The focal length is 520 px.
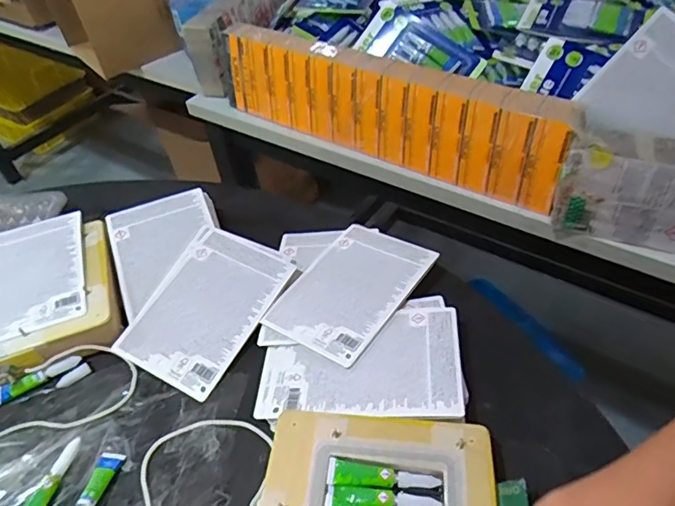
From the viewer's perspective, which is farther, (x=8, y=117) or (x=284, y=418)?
(x=8, y=117)

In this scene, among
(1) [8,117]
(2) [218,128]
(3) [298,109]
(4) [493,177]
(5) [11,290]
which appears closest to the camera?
(5) [11,290]

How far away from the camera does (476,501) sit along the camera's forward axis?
14.45 inches

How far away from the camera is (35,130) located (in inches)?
86.09

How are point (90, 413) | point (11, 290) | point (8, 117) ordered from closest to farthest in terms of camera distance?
point (90, 413)
point (11, 290)
point (8, 117)

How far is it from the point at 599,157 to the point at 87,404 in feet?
1.755

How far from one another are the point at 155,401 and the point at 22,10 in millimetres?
1045

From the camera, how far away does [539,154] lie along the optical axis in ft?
1.815

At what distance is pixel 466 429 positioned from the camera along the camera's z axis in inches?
15.92

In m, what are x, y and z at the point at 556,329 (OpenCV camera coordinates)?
(0.582, 0.203, 1.379)

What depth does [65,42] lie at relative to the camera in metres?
1.076

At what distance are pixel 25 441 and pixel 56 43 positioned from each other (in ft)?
3.094

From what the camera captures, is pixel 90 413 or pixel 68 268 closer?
pixel 90 413

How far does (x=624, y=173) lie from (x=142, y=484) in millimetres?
516

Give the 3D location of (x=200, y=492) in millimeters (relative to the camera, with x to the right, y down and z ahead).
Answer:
(-111, 194, 421)

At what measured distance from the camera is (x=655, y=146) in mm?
481

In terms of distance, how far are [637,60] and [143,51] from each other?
83.0 cm

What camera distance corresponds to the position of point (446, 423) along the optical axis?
0.409 metres

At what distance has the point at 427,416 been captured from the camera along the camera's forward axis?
41.7 cm

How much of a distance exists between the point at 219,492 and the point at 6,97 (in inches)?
88.57

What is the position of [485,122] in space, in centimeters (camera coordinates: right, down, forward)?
(16.5, -14.5, 57.8)

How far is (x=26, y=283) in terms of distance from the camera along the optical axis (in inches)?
21.25

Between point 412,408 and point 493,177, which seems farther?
point 493,177
